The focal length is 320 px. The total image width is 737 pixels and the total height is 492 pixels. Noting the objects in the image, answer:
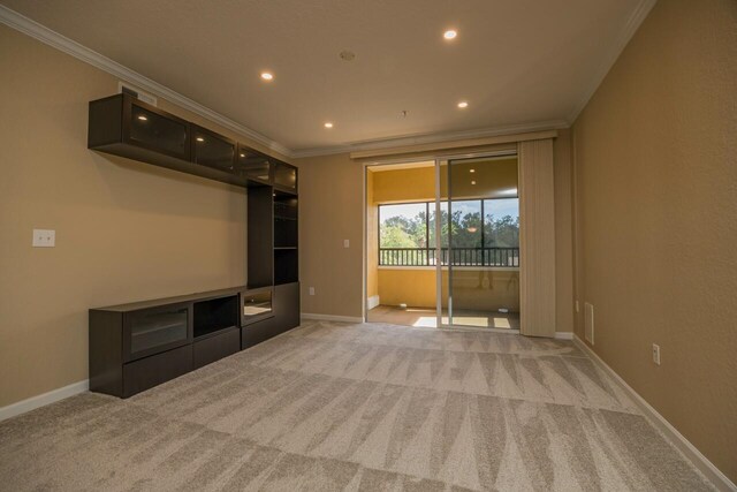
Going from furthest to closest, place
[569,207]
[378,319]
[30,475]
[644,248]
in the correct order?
[378,319]
[569,207]
[644,248]
[30,475]

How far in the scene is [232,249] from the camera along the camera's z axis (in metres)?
3.96

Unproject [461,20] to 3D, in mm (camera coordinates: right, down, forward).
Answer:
(624, -1519, 2129)

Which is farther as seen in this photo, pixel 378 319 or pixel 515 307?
pixel 378 319

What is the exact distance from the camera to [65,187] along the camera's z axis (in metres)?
2.34

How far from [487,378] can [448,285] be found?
1.83m

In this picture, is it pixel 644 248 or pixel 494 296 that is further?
pixel 494 296

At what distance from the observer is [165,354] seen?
2.60 metres

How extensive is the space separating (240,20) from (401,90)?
152 cm

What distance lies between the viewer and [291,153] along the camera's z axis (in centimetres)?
506

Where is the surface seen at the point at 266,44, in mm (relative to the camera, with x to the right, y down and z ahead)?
(-767, -1516, 2381)

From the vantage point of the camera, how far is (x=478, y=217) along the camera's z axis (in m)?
4.29

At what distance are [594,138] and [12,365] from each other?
489cm

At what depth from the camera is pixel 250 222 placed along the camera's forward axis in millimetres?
4184

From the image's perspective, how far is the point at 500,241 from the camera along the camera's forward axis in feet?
13.8

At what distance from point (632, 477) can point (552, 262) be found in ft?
8.98

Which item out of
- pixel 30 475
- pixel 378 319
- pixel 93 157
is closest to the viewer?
pixel 30 475

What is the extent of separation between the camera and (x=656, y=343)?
194 cm

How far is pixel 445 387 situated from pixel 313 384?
3.45 feet

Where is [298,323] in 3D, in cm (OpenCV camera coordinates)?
(-99, 110, 452)

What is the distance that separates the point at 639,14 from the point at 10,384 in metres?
4.72

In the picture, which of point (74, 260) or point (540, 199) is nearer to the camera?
point (74, 260)

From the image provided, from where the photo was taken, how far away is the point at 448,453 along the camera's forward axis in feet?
5.51
